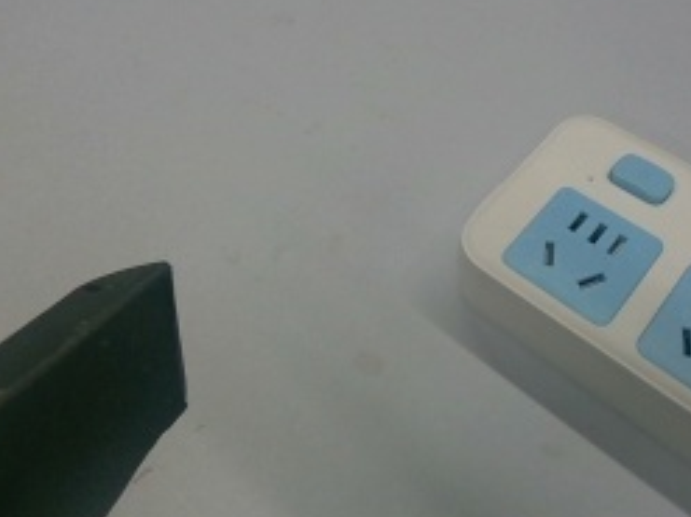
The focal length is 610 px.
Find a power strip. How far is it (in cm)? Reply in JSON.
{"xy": [630, 258], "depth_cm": 16.8}
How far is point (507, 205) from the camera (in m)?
0.18
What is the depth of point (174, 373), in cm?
8.6
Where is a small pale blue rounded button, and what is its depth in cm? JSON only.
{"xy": [642, 180], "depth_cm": 18.0}
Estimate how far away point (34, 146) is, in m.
0.24
